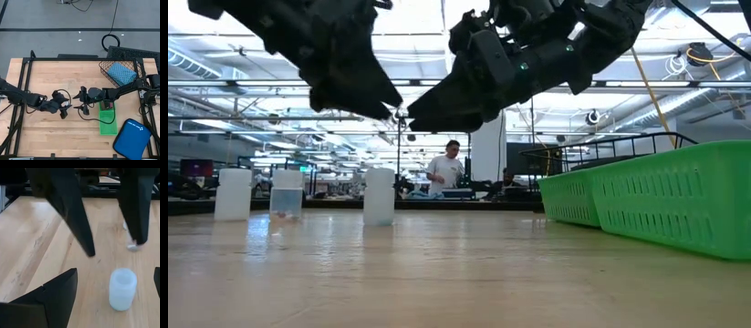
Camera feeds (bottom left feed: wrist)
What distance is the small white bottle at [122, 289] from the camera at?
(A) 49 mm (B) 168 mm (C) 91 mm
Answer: B
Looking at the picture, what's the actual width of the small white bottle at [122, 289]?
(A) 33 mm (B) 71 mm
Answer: A
